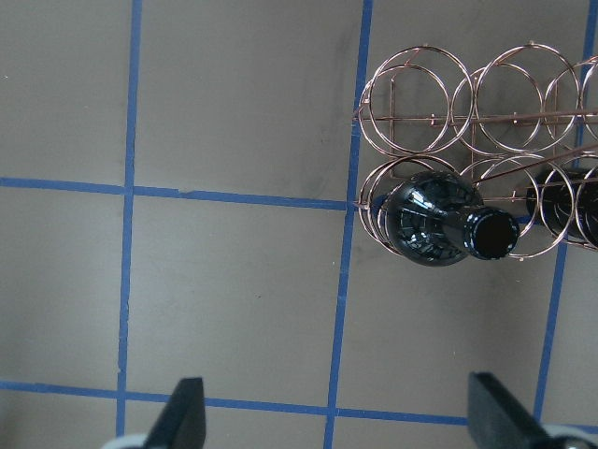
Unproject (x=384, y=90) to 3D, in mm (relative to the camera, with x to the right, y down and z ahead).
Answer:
(86, -141, 462)

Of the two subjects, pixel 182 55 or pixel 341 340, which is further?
pixel 341 340

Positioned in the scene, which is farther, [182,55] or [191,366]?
[191,366]

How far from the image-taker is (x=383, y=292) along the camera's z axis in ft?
1.594

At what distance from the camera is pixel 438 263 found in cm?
31.7

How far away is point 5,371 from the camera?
501 mm

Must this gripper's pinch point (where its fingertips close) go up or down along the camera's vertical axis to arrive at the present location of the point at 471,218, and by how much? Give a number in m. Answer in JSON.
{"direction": "up", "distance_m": 0.062}

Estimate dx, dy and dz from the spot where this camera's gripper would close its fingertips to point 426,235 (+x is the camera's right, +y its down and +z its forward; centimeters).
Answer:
(7.4, -5.1, 13.9)

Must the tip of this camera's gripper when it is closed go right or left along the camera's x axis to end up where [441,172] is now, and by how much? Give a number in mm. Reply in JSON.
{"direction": "right", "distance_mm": 90}

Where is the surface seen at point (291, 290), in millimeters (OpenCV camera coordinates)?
(-15, 77, 487)

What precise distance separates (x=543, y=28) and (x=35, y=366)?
67.8 cm

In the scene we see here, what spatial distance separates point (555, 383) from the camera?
49.5 cm

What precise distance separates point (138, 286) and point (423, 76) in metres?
0.390

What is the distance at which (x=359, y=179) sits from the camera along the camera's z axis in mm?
474

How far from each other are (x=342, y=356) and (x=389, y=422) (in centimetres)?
9.7

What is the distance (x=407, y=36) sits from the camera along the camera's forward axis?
0.456 metres

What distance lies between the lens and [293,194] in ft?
1.558

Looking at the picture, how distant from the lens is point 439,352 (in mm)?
493

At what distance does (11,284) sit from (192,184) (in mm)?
239

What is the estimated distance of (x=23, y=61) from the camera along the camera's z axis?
46.2 cm

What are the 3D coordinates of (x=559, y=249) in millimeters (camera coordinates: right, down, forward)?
(283, 31, 478)

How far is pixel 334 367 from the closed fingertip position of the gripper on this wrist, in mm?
354

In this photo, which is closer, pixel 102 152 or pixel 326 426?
pixel 102 152

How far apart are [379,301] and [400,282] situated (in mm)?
32
